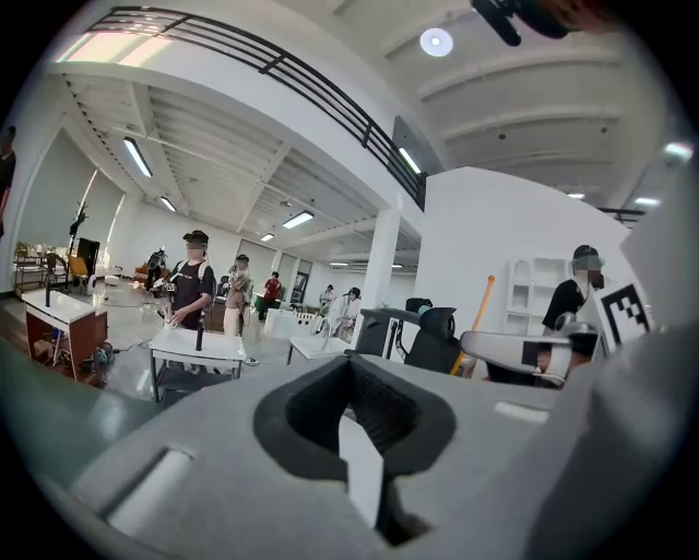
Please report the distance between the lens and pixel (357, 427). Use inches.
18.8 inches

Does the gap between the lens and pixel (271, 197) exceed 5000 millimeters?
no

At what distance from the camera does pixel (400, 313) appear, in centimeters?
122.7 centimeters

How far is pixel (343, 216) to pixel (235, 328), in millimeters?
2884 millimeters

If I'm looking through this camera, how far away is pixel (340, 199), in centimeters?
260.3 centimeters

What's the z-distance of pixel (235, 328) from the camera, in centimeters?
239.9 centimeters

